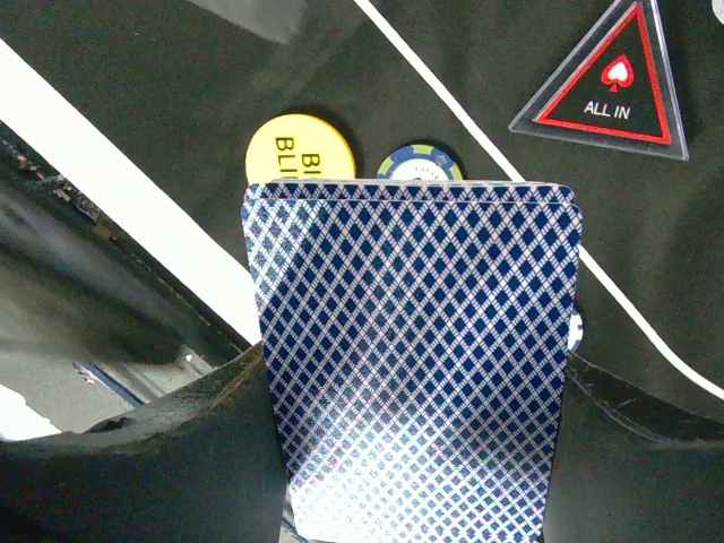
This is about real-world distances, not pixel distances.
Question: What's the distance between pixel (108,287) and pixel (451,94)? Reply in plain English.
Answer: The distance is about 8.2 inches.

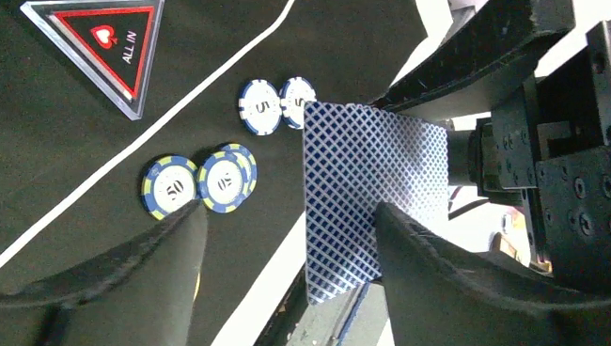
Question: What's the distance between pixel (158,290) and pixel (7,117)? Reply in plain English.
Answer: The distance is about 5.4 inches.

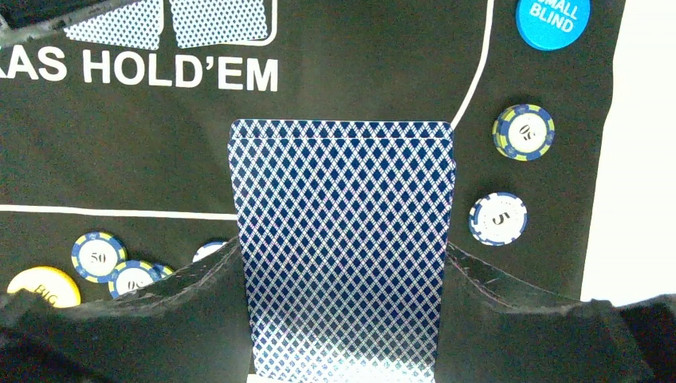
Question: What's the distance between pixel (394,264) and pixel (203,283)? Reply in plain English.
Answer: The distance is about 2.1 inches.

